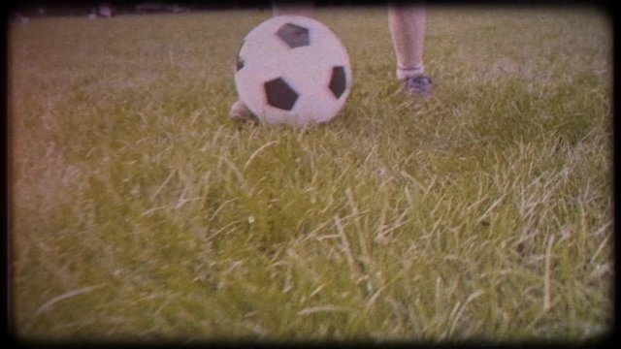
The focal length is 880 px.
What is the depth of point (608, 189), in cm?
140.1
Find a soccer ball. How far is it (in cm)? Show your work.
Location: (293, 72)
Edges: (239, 51), (349, 91)
Span in the image = √((349 − 239)² + (91 − 51)²) = 117 px
Physical span ≈ 22.0 cm
Depth = focal length × physical span / span in the image = 880 × 22.0 / 117 = 165.5 cm
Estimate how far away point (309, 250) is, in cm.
131.7
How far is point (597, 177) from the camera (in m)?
1.439
